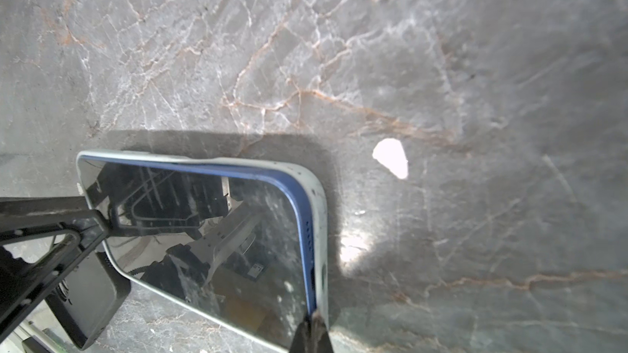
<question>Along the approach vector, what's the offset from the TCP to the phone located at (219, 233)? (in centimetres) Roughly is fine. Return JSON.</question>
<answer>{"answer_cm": 2}</answer>
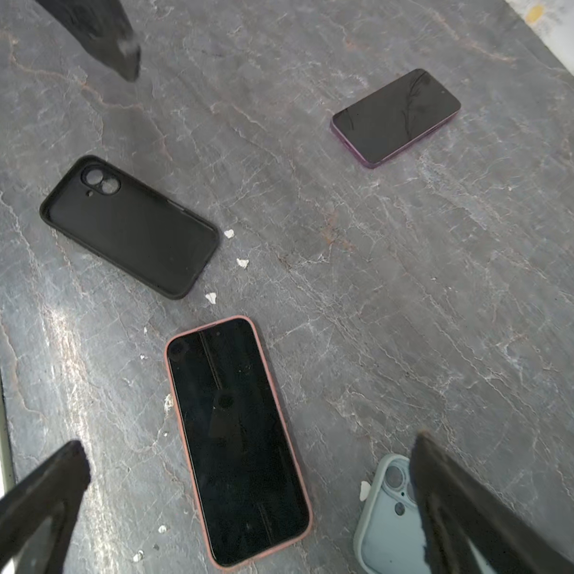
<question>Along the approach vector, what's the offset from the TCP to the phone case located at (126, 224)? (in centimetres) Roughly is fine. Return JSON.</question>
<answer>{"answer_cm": 22}</answer>
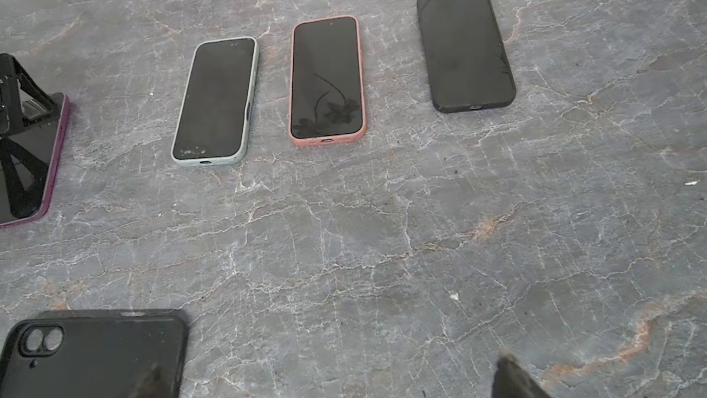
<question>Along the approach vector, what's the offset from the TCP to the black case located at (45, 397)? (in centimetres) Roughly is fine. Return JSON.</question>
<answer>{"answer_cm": 12}</answer>
